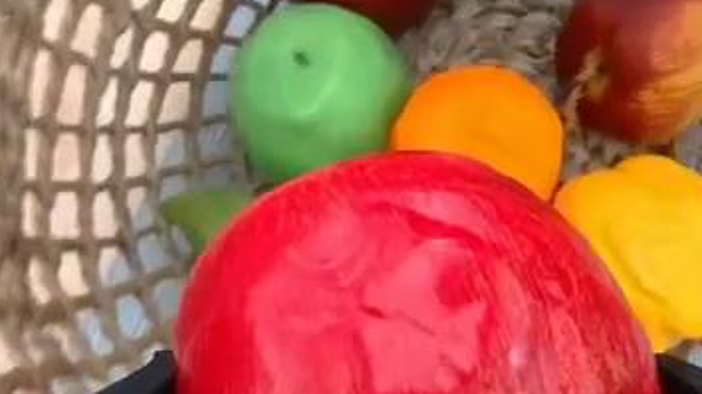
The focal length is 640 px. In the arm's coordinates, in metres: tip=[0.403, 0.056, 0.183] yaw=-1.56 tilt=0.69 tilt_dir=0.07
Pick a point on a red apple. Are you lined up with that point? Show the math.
Red apple: at (417, 383)
Going straight down, the gripper lands at: (426, 376)
Offset right in the image ≈ -0.002 m
Offset up in the image ≈ -0.006 m
Image right, in the arm's axes = (cos(yaw), sin(yaw)) = (cos(-1.56), sin(-1.56)) = (0.011, -1.000)
Image up, in the arm's axes = (-sin(yaw), cos(yaw)) = (1.000, 0.011)
Move = offset right × image right + offset up × image up = -0.002 × (0.011, -1.000) + (-0.006) × (1.000, 0.011) = (-0.006, 0.002) m
Target = tip + move = (0.403, 0.056) + (-0.006, 0.002) = (0.397, 0.058) m
Distance to move = √((-0.006)² + 0.002²) = 0.006 m
Lined up (within 0.02 m)? 0.006 < 0.02, so yes
